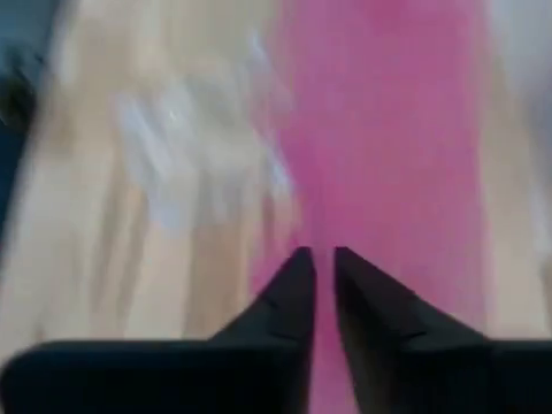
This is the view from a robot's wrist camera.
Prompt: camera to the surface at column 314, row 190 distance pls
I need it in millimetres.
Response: 297

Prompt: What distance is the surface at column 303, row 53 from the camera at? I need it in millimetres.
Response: 341

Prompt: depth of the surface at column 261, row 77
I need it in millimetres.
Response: 343

